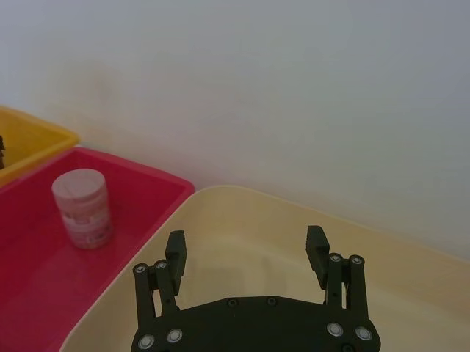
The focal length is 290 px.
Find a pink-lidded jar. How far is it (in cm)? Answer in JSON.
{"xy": [78, 190], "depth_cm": 28.4}
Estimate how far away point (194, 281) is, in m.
0.307
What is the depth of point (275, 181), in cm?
37.0
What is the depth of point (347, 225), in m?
0.299
